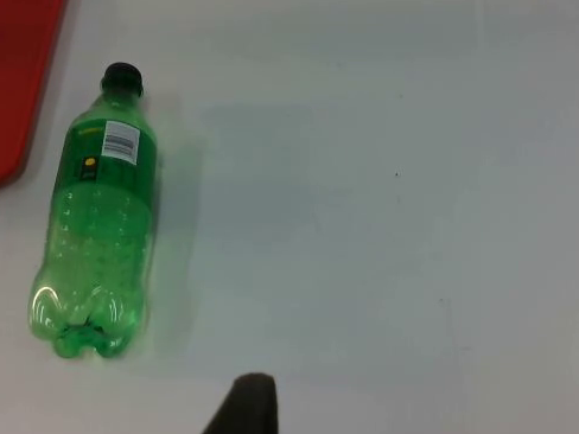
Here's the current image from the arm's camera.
camera to the surface at (x=545, y=120) longer than camera to the surface at (x=272, y=376)?
Options: Yes | No
Answer:
Yes
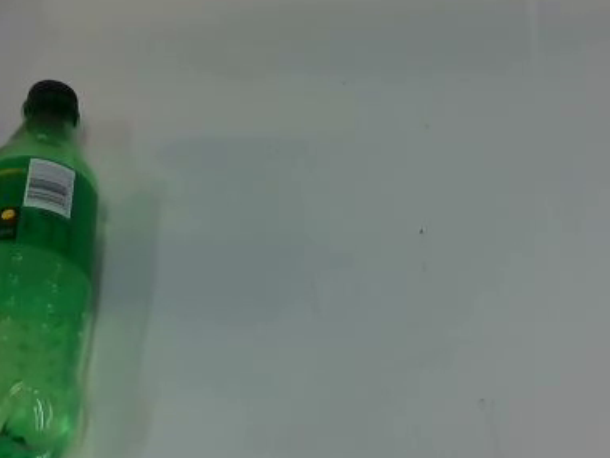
camera to the surface at (x=128, y=58) longer than camera to the surface at (x=313, y=202)?
Options: No | Yes
Answer:
Yes
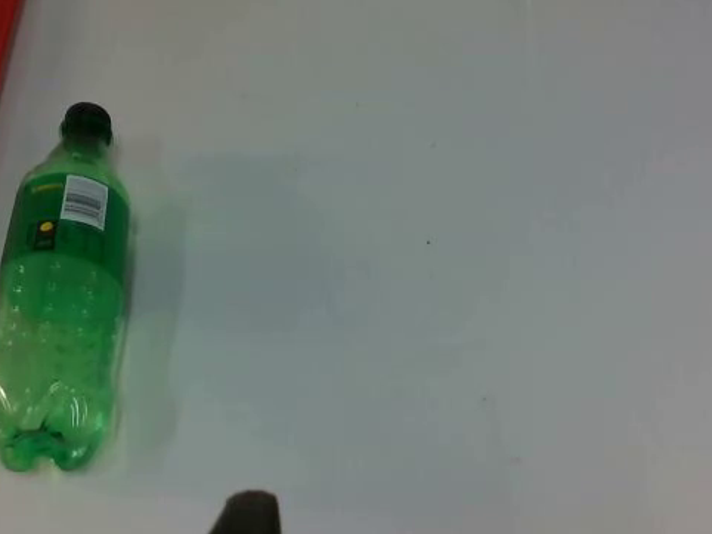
camera to the surface at (x=148, y=469) longer than camera to the surface at (x=111, y=6)?
Options: No | Yes
Answer:
No
